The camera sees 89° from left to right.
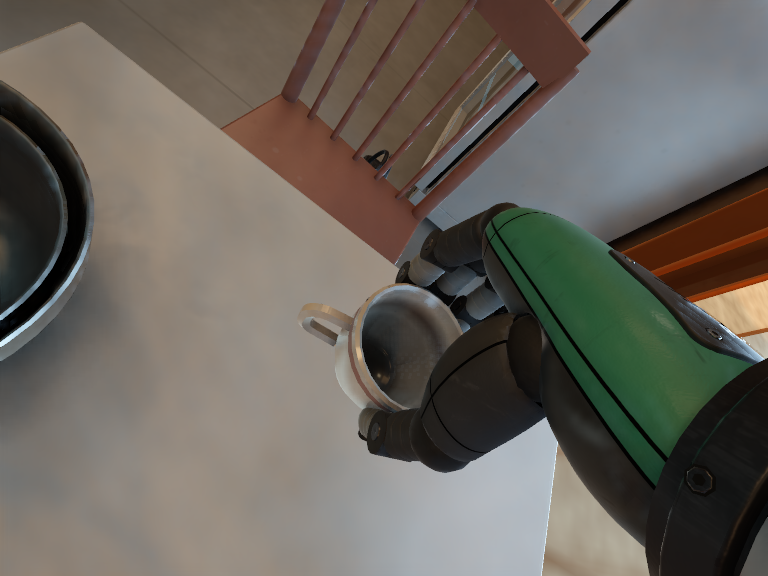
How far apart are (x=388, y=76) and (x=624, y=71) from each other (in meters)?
1.132

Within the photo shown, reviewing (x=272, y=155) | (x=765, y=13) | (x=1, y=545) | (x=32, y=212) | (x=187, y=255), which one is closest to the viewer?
(x=1, y=545)

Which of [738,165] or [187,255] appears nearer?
[187,255]

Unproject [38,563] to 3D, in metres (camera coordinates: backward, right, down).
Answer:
(-0.200, -0.177, 0.141)

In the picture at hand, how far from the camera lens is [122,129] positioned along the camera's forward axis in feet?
1.007

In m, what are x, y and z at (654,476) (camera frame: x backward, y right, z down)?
(-0.063, 0.044, 0.031)

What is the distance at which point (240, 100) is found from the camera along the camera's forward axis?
1.327m

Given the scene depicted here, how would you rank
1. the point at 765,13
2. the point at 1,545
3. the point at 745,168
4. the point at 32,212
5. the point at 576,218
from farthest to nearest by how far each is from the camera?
the point at 576,218 > the point at 745,168 > the point at 765,13 > the point at 32,212 > the point at 1,545

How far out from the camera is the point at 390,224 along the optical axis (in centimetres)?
83.3

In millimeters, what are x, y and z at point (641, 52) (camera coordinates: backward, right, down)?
(-921, 609, -557)

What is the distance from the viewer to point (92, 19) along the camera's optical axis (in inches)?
45.54

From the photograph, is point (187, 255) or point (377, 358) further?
point (187, 255)

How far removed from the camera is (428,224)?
1583 mm

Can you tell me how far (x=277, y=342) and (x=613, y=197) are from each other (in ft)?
4.054

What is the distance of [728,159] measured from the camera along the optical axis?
3.319 feet

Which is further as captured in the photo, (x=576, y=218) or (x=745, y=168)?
(x=576, y=218)

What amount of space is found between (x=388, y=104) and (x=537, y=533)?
5.700 feet

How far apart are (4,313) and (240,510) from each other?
173mm

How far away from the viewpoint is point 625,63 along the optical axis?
94.7cm

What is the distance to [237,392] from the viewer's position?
279 mm

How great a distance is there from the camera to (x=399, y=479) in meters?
0.317

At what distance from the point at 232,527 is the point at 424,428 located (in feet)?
0.658

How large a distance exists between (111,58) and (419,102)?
5.735 feet
